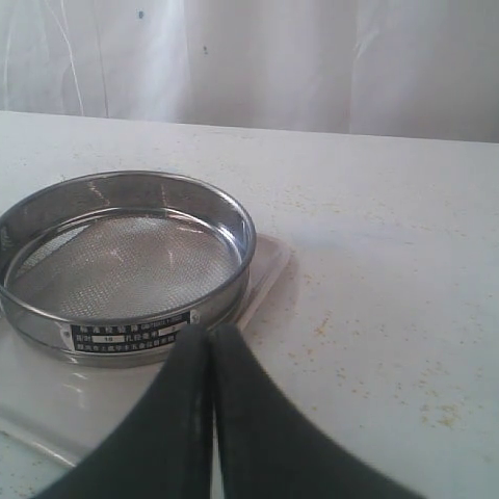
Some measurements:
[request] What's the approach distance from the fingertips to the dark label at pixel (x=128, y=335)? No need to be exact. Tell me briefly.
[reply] Roughly 176 millimetres.
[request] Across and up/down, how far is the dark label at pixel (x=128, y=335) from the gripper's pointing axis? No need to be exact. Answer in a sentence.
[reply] Move the gripper 44 millimetres to the left and 100 millimetres down.
